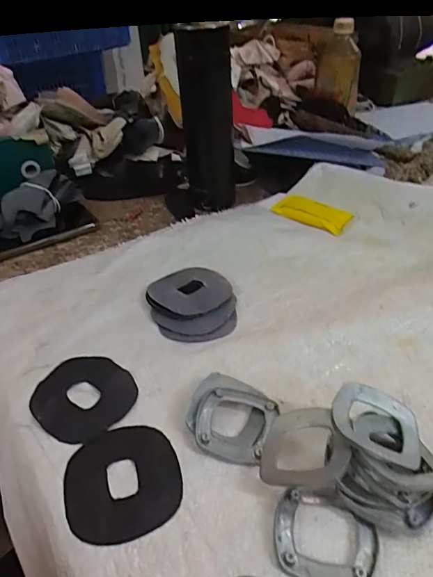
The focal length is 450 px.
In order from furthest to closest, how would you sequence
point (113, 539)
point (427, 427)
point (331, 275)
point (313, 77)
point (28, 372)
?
point (313, 77) > point (331, 275) > point (28, 372) > point (427, 427) > point (113, 539)

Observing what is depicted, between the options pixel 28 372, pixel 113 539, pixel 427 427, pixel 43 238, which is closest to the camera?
pixel 113 539

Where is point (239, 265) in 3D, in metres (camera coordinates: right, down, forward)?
(0.026, -0.027, 0.514)

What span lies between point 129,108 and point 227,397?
0.69 metres

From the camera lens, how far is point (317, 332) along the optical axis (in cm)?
41.7

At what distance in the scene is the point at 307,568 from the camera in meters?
0.26

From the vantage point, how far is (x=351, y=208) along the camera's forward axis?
61.1 centimetres

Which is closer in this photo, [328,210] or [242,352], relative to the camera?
[242,352]

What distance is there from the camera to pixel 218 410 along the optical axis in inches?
13.60

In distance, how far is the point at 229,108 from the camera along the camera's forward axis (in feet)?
1.93

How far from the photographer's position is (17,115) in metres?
0.75

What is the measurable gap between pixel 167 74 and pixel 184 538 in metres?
0.76

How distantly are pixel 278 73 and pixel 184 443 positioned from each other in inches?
30.68

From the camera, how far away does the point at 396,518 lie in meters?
0.28

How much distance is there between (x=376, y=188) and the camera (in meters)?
0.59

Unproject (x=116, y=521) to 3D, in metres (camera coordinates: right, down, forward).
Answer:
(-0.064, 0.148, 0.284)

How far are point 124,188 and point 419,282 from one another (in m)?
0.44

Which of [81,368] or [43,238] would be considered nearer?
[81,368]

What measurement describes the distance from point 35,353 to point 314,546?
276mm

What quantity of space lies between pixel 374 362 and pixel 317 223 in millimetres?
241

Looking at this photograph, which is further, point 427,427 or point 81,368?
point 81,368

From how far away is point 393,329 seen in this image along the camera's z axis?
1.357ft

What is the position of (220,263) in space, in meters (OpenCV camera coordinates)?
(0.004, -0.029, 0.521)
